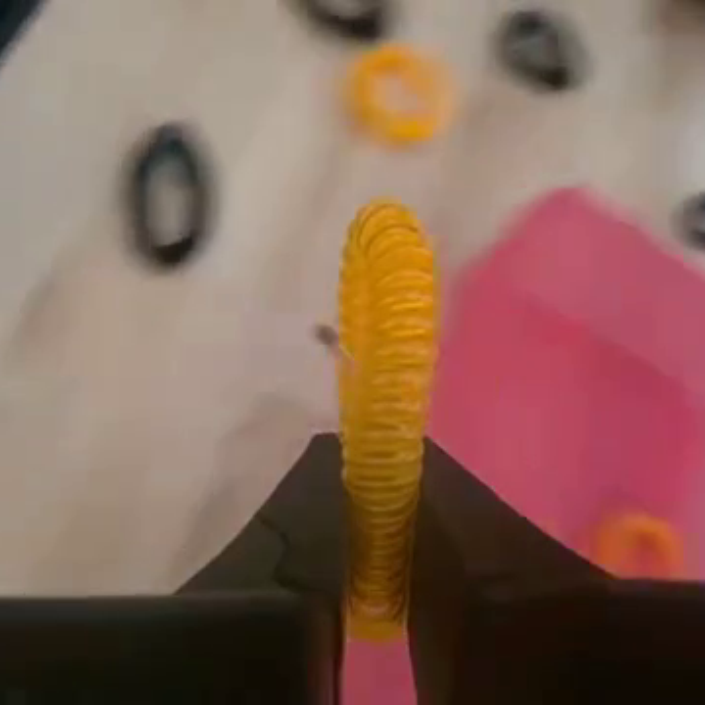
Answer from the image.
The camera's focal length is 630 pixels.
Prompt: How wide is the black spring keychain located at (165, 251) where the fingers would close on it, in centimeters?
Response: Roughly 3.4 cm.

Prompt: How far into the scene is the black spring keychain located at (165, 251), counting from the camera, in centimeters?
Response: It's about 26.2 cm away.

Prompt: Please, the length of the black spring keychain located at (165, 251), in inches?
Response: close to 2.5 in

